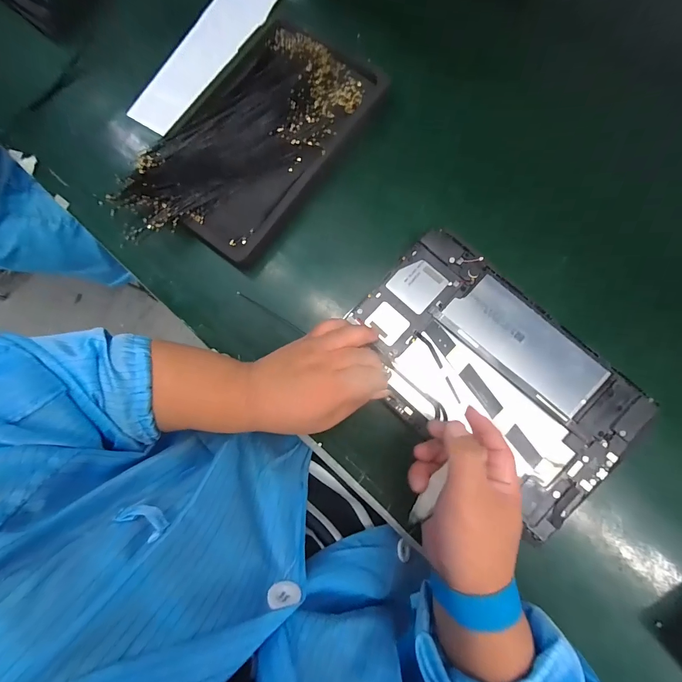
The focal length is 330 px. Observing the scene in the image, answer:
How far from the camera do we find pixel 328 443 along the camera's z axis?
31.0 centimetres

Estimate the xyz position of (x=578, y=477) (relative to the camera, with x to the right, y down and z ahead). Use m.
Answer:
(0.191, 0.110, 0.264)

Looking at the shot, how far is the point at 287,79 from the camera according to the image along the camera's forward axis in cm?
33.8

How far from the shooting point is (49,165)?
1.224ft

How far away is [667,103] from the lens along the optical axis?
45.5 centimetres

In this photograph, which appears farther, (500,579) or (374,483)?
(374,483)

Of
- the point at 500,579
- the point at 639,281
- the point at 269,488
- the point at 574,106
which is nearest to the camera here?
the point at 500,579

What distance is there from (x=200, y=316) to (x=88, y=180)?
0.776 feet

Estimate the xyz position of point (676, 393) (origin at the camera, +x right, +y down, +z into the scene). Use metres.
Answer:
(0.399, 0.063, 0.391)

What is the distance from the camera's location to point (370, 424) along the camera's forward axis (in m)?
0.308

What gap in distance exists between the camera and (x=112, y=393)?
218 millimetres

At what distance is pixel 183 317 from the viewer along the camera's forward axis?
1.089 ft

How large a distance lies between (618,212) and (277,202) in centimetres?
51.8

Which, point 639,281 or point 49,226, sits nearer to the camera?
point 639,281

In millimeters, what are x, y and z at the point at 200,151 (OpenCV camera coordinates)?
(-143, -193, 335)

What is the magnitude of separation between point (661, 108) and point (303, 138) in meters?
0.519

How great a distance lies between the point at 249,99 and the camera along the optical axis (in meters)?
0.343

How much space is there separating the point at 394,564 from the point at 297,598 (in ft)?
0.439

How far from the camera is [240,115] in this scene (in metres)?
0.341

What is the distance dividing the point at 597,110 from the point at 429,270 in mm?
496

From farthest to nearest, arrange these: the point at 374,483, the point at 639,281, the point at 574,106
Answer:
the point at 574,106 → the point at 639,281 → the point at 374,483

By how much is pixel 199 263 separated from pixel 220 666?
30.3cm

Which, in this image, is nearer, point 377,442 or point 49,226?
point 377,442
